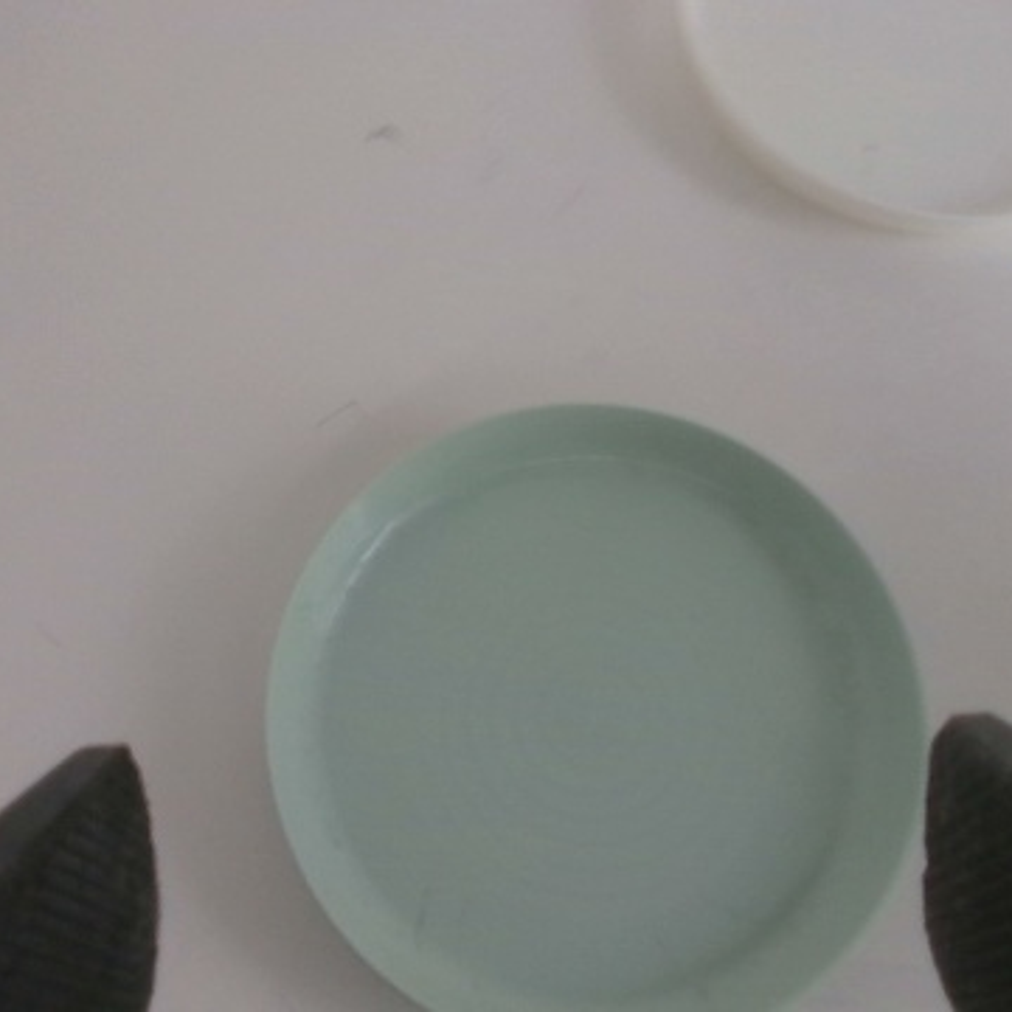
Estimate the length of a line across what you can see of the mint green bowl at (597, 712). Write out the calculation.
Real size ≈ 18.8 cm
Edges: (268, 708), (920, 708)
Size in the image = 920 - 268 = 652 px
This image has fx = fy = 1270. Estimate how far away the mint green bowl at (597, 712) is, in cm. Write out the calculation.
Depth = focal length × real size / size in the image = 1270 × 18.8 / 652 = 36.6 cm
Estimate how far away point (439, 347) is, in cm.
44.0
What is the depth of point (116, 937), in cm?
10.8
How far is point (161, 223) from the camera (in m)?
0.45
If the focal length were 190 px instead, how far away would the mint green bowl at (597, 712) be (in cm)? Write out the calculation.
Depth = focal length × real size / size in the image = 190 × 18.8 / 652 = 5.5 cm
